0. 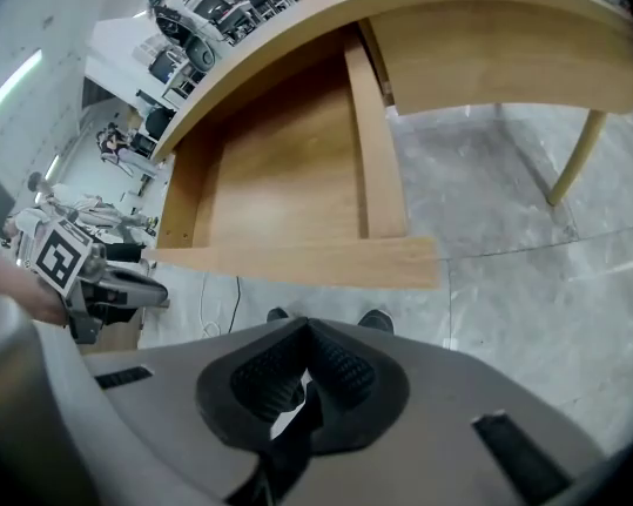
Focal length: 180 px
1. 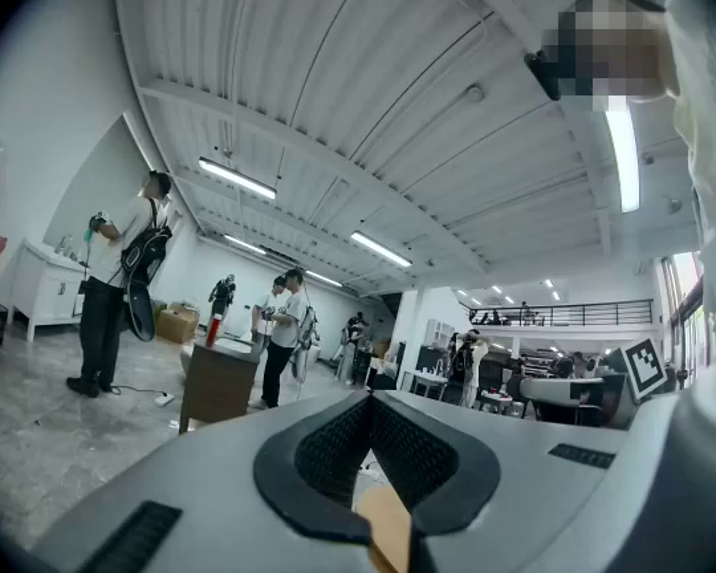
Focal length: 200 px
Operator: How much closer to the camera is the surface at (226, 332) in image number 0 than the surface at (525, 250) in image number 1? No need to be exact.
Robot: 1.82 m
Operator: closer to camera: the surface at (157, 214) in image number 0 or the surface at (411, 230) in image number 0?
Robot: The surface at (411, 230) in image number 0
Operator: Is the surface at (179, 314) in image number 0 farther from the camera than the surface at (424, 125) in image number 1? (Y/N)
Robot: N
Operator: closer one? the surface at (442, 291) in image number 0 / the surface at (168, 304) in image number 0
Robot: The surface at (442, 291) in image number 0
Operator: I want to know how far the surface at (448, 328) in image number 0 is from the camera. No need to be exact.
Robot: 0.36 m
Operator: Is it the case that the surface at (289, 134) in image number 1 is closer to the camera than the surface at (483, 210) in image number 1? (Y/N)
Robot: Y
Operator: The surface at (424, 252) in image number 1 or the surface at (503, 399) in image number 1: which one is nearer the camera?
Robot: The surface at (503, 399) in image number 1
